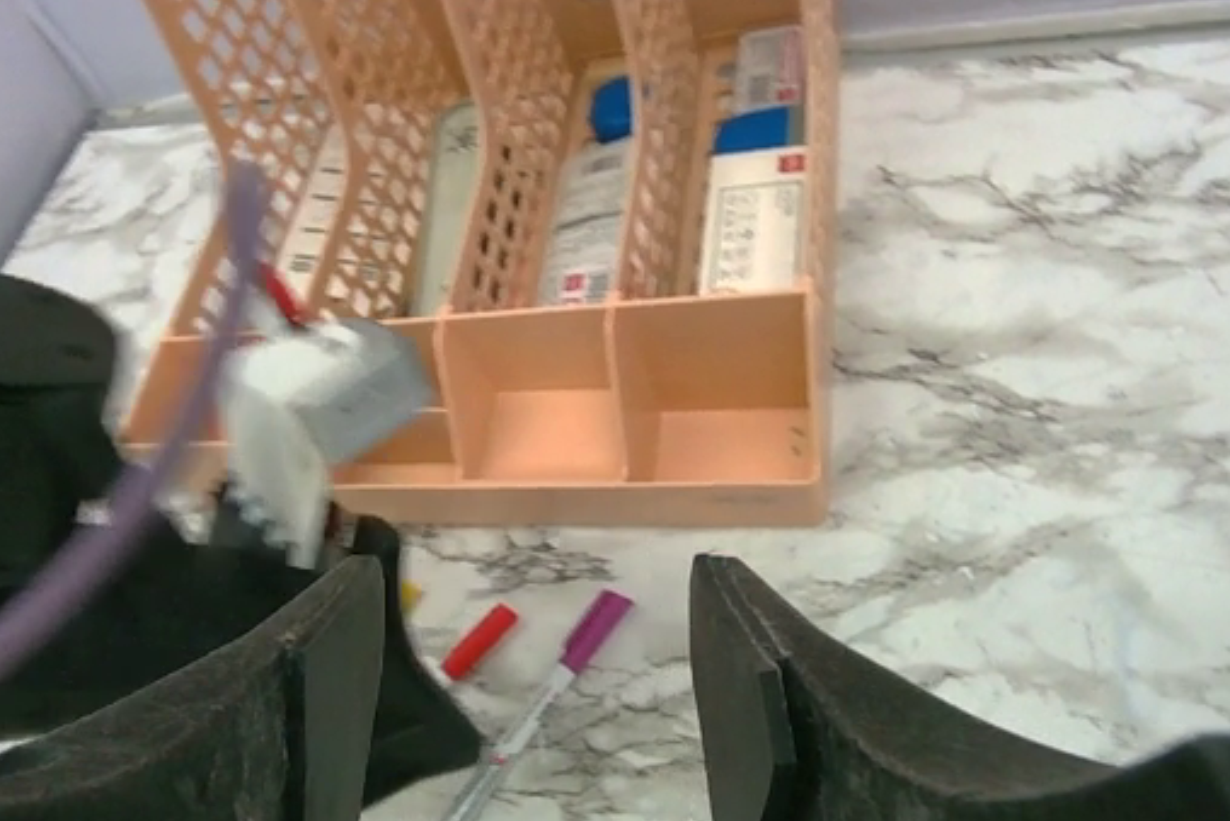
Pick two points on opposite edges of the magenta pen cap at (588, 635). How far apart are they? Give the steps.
Real size ≈ 3.9 cm
Edge pixels: (567, 664), (619, 594)
Apparent size = √((619 − 567)² + (664 − 594)²) = 87 px
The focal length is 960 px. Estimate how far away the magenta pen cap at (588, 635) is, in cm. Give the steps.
Distance from the camera = focal length × real size / apparent size = 960 × 3.9 / 87 = 43.0 cm
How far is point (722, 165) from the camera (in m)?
0.489
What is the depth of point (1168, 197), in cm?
44.5
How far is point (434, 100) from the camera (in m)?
0.590
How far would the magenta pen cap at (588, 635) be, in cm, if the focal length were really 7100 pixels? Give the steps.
Distance from the camera = focal length × real size / apparent size = 7100 × 3.9 / 87 = 318.3 cm
